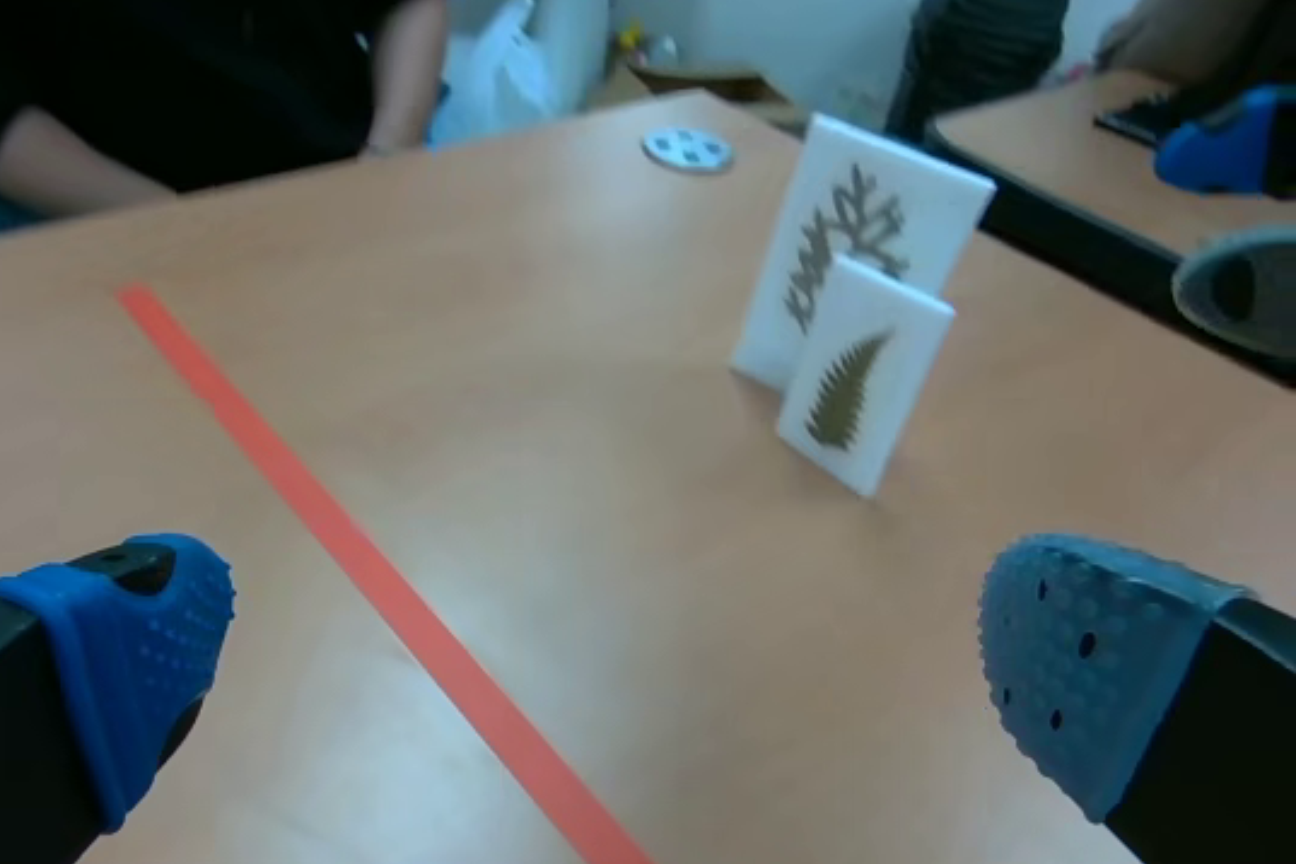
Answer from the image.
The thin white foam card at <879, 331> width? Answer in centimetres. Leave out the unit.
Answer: 6.2
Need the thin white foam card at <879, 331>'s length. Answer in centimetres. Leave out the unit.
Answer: 10.1
